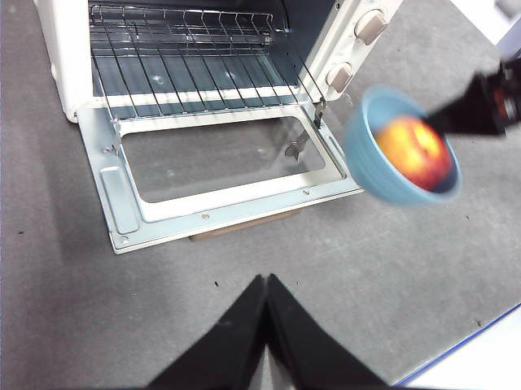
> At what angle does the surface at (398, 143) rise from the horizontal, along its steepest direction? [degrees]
46
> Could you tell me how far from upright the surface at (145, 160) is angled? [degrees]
89
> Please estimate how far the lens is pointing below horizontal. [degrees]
52
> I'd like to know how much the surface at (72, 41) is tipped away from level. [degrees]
87
